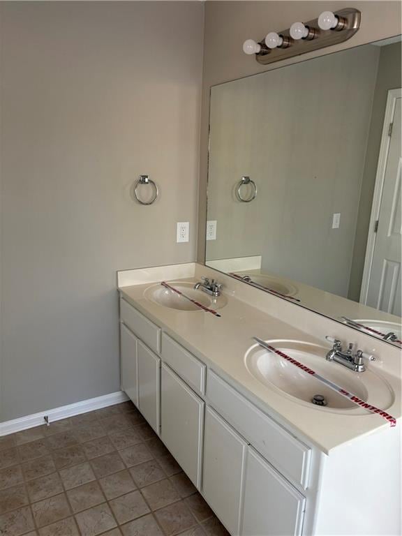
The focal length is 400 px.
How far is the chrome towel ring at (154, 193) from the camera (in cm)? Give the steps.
Endpoints: (145, 174), (145, 206)
True size ≈ 18.1 cm
Size in the image = 206 - 174 = 32 px
Distance from the camera = focal length × true size / size in the image = 400 × 18.1 / 32 = 226.3 cm
